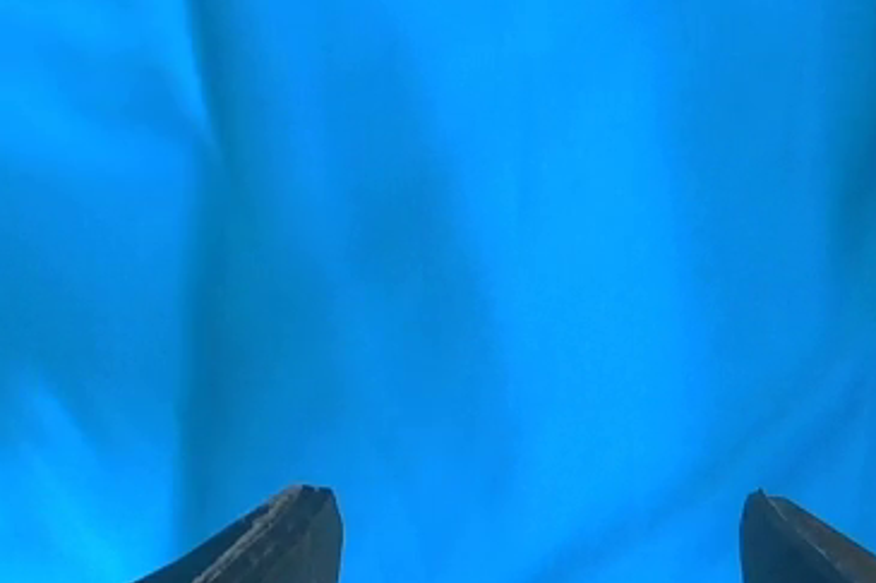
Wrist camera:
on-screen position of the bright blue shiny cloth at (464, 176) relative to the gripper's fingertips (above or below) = Above
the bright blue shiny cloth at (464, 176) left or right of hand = Left
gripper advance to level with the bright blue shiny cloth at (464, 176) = 5 inches
